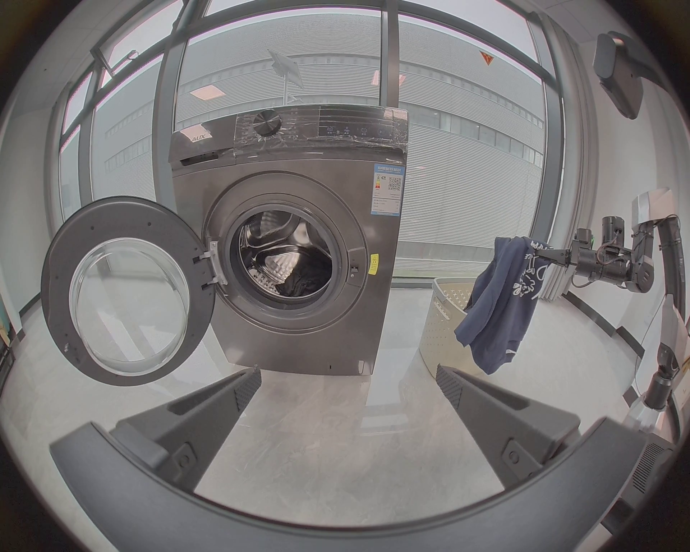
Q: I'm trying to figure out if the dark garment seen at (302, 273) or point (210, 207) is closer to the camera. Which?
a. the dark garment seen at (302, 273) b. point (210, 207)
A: b
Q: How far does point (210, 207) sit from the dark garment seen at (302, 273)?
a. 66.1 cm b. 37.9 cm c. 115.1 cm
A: b
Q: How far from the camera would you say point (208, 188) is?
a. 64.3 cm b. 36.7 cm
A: b
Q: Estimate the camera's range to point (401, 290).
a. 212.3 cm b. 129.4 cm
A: b
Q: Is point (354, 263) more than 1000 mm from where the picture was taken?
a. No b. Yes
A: a
